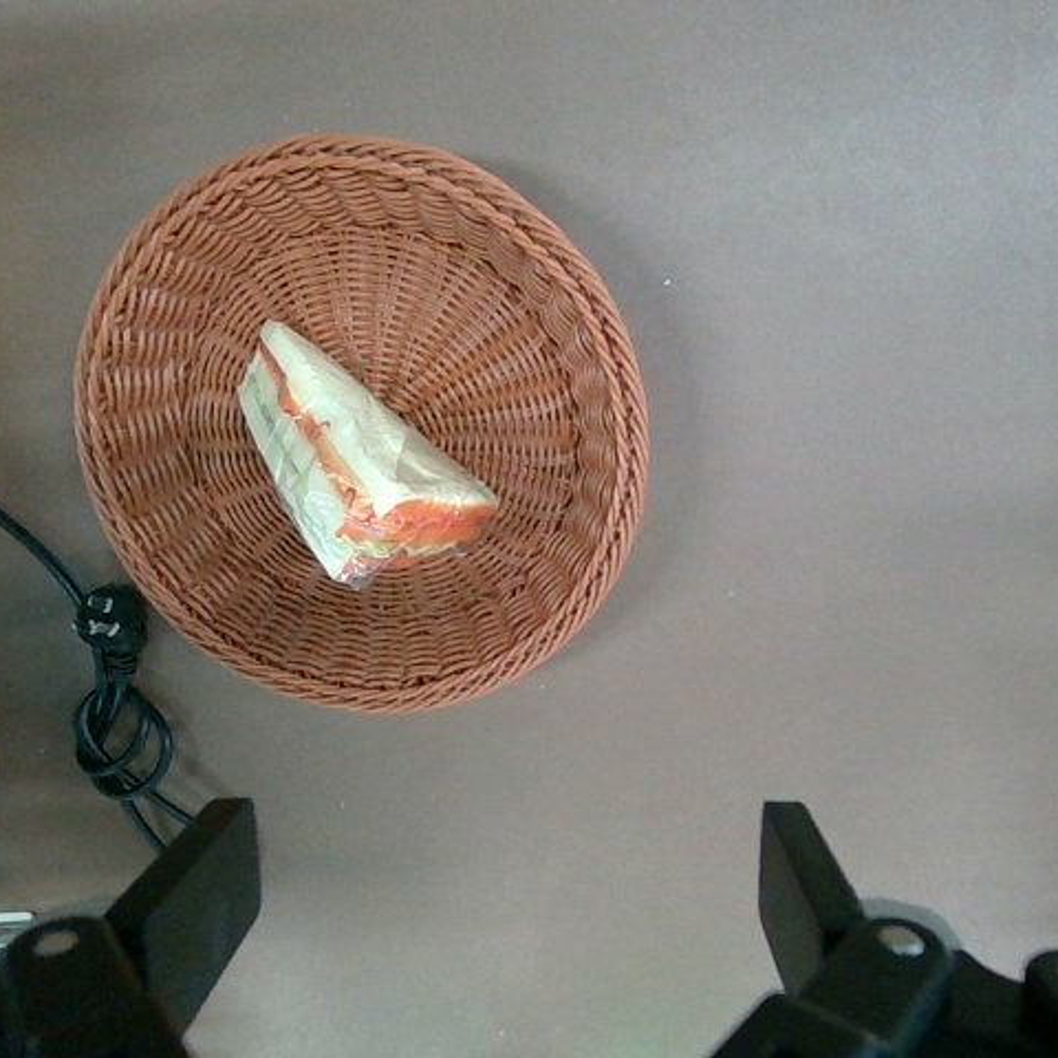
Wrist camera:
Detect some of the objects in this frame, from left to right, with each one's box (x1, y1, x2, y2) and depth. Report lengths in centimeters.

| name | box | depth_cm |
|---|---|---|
| brown wicker basket | [77, 137, 648, 710] | 44.2 |
| wrapped sandwich | [238, 322, 498, 586] | 36.7 |

